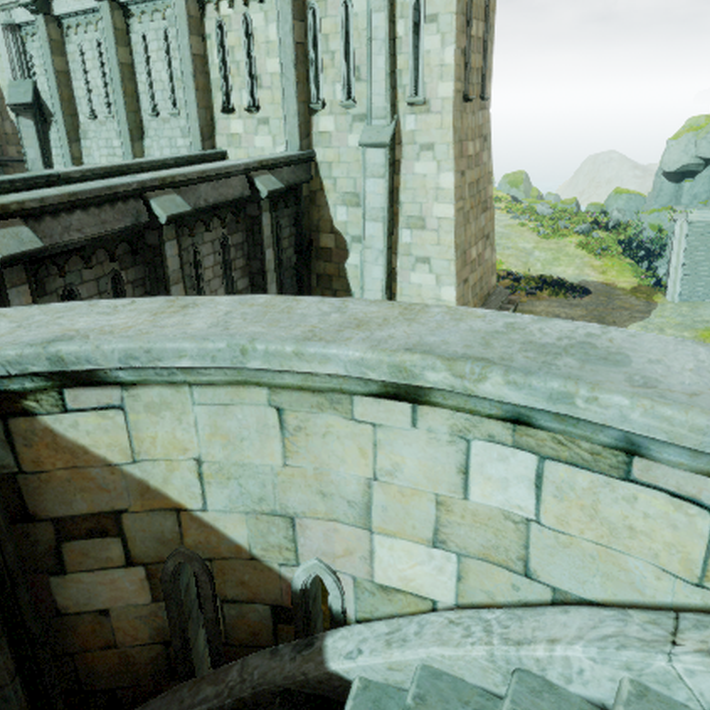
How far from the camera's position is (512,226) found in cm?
4591

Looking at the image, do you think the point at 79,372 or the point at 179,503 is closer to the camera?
the point at 79,372

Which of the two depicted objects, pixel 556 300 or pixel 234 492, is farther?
pixel 556 300

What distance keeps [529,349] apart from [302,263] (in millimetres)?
13095

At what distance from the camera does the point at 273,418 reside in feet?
10.9

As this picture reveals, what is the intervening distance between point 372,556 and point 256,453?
99cm

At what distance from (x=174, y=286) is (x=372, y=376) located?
8.99m

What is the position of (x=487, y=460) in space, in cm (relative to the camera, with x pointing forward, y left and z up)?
(302, -70, -55)

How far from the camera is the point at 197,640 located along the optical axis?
4.46 m

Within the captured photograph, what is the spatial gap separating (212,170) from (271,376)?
953cm

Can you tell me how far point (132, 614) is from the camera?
4063mm

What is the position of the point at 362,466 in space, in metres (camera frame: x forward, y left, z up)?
(3.34, -0.04, -0.66)

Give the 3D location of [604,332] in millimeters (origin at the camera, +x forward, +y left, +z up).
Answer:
(3011, -1347, 138)

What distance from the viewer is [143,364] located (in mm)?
3082

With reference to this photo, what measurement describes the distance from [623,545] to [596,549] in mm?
133

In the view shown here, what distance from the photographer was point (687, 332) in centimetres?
2826

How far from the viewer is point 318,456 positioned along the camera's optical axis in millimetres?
3403

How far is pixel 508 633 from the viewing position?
2.96 m

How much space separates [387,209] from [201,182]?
4.95m

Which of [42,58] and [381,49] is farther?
[42,58]

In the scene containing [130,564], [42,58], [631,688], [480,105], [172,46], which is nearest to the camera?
[631,688]

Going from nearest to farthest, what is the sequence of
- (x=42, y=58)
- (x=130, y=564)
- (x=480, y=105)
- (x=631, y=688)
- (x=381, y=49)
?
(x=631, y=688) < (x=130, y=564) < (x=381, y=49) < (x=480, y=105) < (x=42, y=58)

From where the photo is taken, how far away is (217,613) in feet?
13.4
